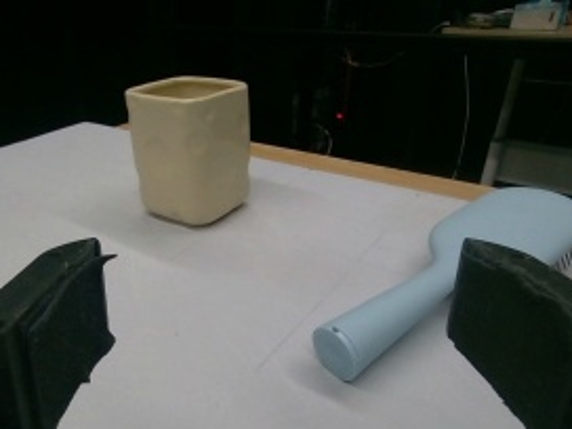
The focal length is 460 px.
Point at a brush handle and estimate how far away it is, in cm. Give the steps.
Position in the image: (358, 335)
Opposite edges: (370, 298), (402, 335)
Apparent size = √((402 − 370)² + (335 − 298)²) = 49 px
Physical size ≈ 2.5 cm
Depth = focal length × physical size ÷ apparent size = 460 × 2.5 ÷ 49 = 23.5 cm
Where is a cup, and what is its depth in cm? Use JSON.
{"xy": [188, 110], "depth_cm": 33.2}
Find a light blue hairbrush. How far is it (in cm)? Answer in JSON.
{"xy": [528, 219], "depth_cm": 29.1}
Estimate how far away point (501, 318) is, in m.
0.09
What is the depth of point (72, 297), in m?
0.08
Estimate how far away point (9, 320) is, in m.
0.07
